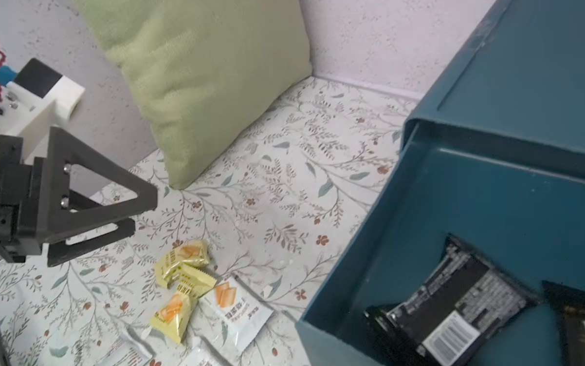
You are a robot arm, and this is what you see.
1. Need depth of pixel (557, 60) from the camera.
a. 0.783 metres
b. 0.251 metres
c. 0.443 metres
d. 0.142 metres
b
2. Between pixel (492, 310) and pixel (220, 206), which is at greater depth?
a. pixel (220, 206)
b. pixel (492, 310)
a
3. I'd like the distance from the camera to pixel (125, 231).
a. 0.170 metres
b. 0.100 metres
c. 0.290 metres
c
